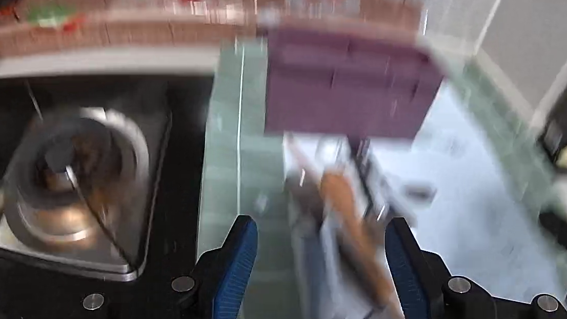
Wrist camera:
Prompt: Can the hand, opened 48 millimetres, get around the purple utensil bin? Reply YES or NO.
Response: NO

Prompt: From the camera, how far is the purple utensil bin (millimetres)?
Response: About 303 millimetres

